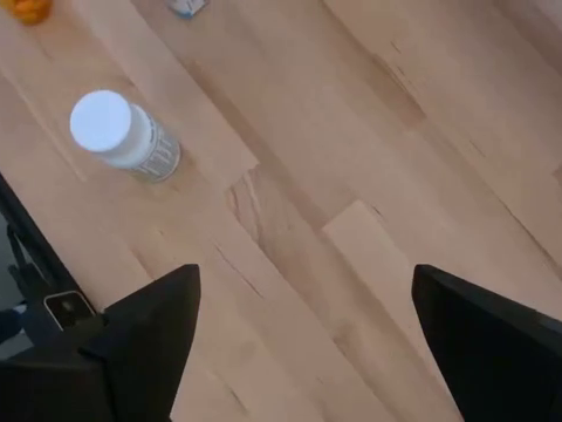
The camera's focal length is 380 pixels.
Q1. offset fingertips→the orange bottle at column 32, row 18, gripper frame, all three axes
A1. Left: 24.2cm, up: 10.4cm, forward: 30.6cm

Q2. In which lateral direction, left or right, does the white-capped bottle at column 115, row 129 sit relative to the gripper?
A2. Left

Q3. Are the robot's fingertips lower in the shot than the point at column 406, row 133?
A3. Yes

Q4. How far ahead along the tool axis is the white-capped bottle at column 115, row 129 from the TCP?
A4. 15.9cm

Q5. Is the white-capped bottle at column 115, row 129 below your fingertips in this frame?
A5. No

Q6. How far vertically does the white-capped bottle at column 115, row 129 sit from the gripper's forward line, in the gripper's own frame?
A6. Up: 1.9cm

